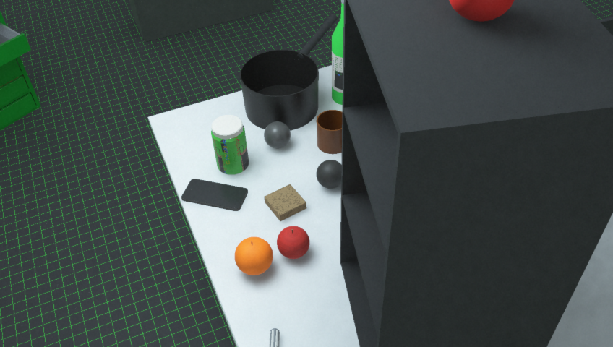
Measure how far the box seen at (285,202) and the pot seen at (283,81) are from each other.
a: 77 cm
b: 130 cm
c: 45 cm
c
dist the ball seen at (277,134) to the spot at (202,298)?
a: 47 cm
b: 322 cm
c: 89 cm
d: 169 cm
c
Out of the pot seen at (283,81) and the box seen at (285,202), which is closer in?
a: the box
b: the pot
a
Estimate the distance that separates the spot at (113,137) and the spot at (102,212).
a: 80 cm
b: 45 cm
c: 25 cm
b
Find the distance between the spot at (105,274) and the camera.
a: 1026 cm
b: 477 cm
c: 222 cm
c
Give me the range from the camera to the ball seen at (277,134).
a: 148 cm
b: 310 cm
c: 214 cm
a
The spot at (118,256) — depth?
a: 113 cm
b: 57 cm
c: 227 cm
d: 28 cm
c
